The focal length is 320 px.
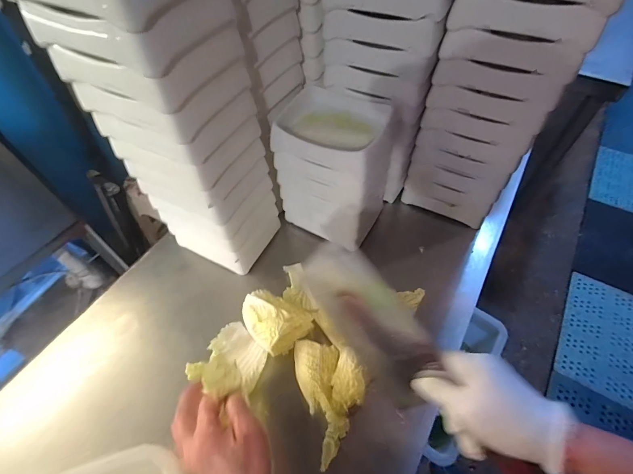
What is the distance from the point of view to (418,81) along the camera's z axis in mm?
447

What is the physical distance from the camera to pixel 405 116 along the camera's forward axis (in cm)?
48.8

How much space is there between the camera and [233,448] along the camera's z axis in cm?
30.7

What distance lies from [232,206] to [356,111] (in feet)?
0.817

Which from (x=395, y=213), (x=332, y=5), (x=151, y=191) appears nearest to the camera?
(x=332, y=5)

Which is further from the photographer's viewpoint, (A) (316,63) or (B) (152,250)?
(B) (152,250)

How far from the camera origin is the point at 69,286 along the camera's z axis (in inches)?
43.20

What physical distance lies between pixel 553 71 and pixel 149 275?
65.1cm

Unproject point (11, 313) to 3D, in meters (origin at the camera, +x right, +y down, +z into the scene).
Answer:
(-0.932, 0.234, 0.987)

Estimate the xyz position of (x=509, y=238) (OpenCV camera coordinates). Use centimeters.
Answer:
(84.5, 0.8, 141.4)

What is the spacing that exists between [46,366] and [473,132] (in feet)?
2.380

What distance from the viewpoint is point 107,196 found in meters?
1.103

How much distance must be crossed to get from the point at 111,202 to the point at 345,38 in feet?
3.414

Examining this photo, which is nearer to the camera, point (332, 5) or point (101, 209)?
point (332, 5)

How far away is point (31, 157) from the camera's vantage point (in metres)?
0.977

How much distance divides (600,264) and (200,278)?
1.534 meters

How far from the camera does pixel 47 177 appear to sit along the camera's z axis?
3.322ft

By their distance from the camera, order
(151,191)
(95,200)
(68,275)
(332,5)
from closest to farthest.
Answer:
(332,5) < (151,191) < (68,275) < (95,200)

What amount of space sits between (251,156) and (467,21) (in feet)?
1.021

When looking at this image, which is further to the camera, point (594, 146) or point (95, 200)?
point (594, 146)

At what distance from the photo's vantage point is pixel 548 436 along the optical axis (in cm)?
26.1

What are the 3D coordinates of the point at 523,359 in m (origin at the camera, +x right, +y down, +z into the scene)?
(0.753, 0.445, 1.171)

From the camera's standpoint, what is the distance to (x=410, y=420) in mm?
431
